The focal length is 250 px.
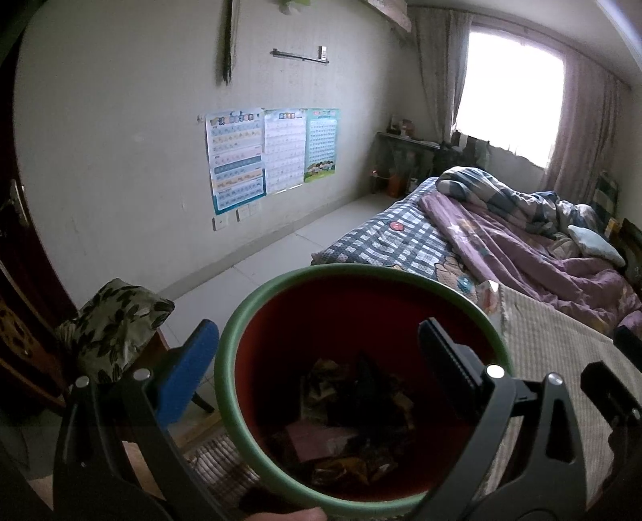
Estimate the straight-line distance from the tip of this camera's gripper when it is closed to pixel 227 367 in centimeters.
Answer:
7.4

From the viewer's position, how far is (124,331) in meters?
0.538

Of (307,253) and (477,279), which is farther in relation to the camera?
(307,253)

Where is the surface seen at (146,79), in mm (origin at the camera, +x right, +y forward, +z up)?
(-761, 677, 756)

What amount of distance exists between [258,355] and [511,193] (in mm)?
1750

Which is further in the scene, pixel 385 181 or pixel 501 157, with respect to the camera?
pixel 385 181

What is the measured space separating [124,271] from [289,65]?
154.4 cm

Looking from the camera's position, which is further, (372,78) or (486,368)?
(372,78)

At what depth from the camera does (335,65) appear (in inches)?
60.41

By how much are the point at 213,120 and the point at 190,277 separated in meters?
0.921

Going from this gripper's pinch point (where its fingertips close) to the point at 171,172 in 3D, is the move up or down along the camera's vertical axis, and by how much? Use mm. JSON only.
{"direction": "up", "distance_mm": 428}

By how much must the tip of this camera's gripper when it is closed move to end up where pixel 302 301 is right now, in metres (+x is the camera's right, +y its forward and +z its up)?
(-0.018, 0.119, -0.016)

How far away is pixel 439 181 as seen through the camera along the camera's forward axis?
153.9 centimetres

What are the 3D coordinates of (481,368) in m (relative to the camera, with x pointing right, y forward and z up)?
(0.058, 0.068, -0.042)

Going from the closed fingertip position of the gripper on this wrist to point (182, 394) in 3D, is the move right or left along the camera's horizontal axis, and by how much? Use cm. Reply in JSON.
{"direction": "left", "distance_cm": 5.2}

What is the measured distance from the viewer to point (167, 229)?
112.3 centimetres

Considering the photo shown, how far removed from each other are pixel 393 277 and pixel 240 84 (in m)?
1.352

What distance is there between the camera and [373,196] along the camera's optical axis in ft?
8.943

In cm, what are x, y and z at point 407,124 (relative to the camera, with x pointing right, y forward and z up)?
(104.2, 254.1, 153.0)

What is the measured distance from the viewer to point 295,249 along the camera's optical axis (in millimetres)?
1799

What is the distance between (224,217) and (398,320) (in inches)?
53.38

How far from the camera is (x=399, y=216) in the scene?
49.37 inches

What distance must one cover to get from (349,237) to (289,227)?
39.01 inches

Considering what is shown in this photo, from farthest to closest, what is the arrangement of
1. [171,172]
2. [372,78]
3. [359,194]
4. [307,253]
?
[359,194]
[372,78]
[307,253]
[171,172]

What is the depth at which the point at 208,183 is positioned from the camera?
1223 millimetres

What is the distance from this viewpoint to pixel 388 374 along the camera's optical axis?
0.947ft

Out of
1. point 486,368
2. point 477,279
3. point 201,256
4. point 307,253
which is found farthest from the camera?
point 307,253
